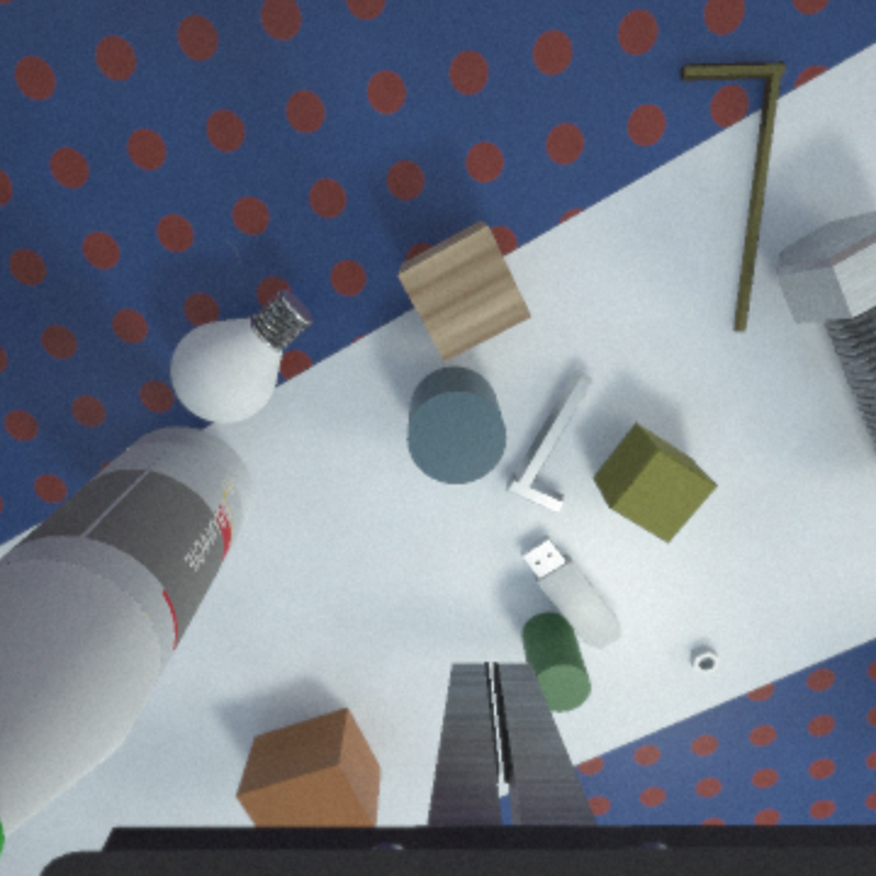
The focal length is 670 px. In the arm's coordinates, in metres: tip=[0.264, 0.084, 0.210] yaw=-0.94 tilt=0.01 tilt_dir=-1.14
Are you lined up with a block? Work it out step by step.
Block: pixel (653, 483)
Spot straight below the gripper: (465, 458)
Gap right in the picture ≈ 0.059 m
Gap up in the picture ≈ 0.001 m
Picture right, in the arm's axes = (cos(yaw), sin(yaw)) = (cos(-0.94), sin(-0.94)) = (0.590, -0.808)
Picture up, in the arm's axes = (-sin(yaw), cos(yaw)) = (0.808, 0.590)
Move = gap right × picture right + gap up × picture up = 0.059 × (0.590, -0.808) + 0.001 × (0.808, 0.590) = (0.036, -0.047) m
Target = tip + move = (0.264, 0.084) + (0.036, -0.047) = (0.300, 0.037) m
Length of the move = √(0.036² + (-0.047)²) = 0.059 m
Lined up (within 0.02 m)? 0.059 ≥ 0.02, so no
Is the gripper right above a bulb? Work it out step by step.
Bulb: pixel (237, 361)
Spot straight below the gripper: (465, 458)
Gap right in the picture ≈ -0.070 m
Gap up in the picture ≈ 0.044 m
Picture right, in the arm's axes = (cos(yaw), sin(yaw)) = (cos(-0.94), sin(-0.94)) = (0.590, -0.808)
Picture up, in the arm's axes = (-sin(yaw), cos(yaw)) = (0.808, 0.590)
Move = gap right × picture right + gap up × picture up = -0.070 × (0.590, -0.808) + 0.044 × (0.808, 0.590) = (-0.006, 0.083) m
Target = tip + move = (0.264, 0.084) + (-0.006, 0.083) = (0.258, 0.167) m
Length of the move = √((-0.006)² + 0.083²) = 0.083 m
Lined up (within 0.02 m)? 0.083 ≥ 0.02, so no
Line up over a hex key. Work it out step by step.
Hex key: pixel (546, 446)
Spot straight below the gripper: (465, 458)
Gap right in the picture ≈ 0.028 m
Gap up in the picture ≈ 0.007 m
Picture right, in the arm's axes = (cos(yaw), sin(yaw)) = (cos(-0.94), sin(-0.94)) = (0.590, -0.808)
Picture up, in the arm's axes = (-sin(yaw), cos(yaw)) = (0.808, 0.590)
Move = gap right × picture right + gap up × picture up = 0.028 × (0.590, -0.808) + 0.007 × (0.808, 0.590) = (0.022, -0.018) m
Target = tip + move = (0.264, 0.084) + (0.022, -0.018) = (0.286, 0.066) m
Length of the move = √(0.022² + (-0.018)²) = 0.028 m
Already lined up (within 0.02 m)? 0.028 ≥ 0.02, so no
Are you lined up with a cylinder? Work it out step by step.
Cylinder: pixel (456, 427)
Spot straight below the gripper: (465, 458)
Gap right in the picture ≈ -0.004 m
Gap up in the picture ≈ 0.023 m
Picture right, in the arm's axes = (cos(yaw), sin(yaw)) = (cos(-0.94), sin(-0.94)) = (0.590, -0.808)
Picture up, in the arm's axes = (-sin(yaw), cos(yaw)) = (0.808, 0.590)
Move = gap right × picture right + gap up × picture up = -0.004 × (0.590, -0.808) + 0.023 × (0.808, 0.590) = (0.016, 0.017) m
Target = tip + move = (0.264, 0.084) + (0.016, 0.017) = (0.280, 0.101) m
Length of the move = √(0.016² + 0.017²) = 0.023 m
Lined up (within 0.02 m)? 0.023 ≥ 0.02, so no
